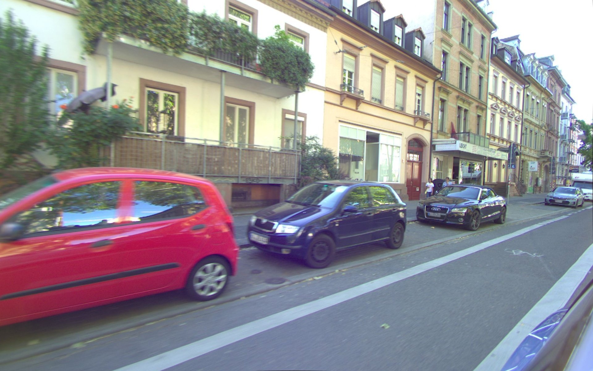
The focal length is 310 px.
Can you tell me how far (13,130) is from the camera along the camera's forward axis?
6.41m

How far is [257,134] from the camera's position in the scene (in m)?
11.7

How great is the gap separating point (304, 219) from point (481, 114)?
27.8 m

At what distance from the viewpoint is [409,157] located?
19327mm

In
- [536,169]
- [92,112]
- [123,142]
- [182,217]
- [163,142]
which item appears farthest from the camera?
[536,169]

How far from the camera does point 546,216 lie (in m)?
14.2

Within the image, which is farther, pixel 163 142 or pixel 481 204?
pixel 481 204

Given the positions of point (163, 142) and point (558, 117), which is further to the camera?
point (558, 117)

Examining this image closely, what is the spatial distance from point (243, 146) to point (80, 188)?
6.78m

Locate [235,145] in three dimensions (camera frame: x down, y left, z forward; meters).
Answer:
(-1.29, 2.11, 11.26)

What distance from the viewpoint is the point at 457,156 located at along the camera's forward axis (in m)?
24.2

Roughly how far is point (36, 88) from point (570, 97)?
6775 centimetres

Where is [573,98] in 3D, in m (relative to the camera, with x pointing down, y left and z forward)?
(-12.97, -45.35, 49.52)

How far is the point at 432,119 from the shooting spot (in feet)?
66.8

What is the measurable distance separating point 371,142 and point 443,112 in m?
8.57

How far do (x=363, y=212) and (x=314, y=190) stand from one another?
1.17 meters

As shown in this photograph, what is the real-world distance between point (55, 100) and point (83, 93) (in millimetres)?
1387

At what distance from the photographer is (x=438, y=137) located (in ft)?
67.0

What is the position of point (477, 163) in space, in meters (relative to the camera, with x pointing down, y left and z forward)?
(-1.57, -16.69, 27.65)

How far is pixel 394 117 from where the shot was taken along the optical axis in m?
17.6

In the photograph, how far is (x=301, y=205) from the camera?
18.7 feet

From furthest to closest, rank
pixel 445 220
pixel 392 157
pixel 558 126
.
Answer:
pixel 558 126 > pixel 392 157 > pixel 445 220

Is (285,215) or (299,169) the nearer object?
(285,215)
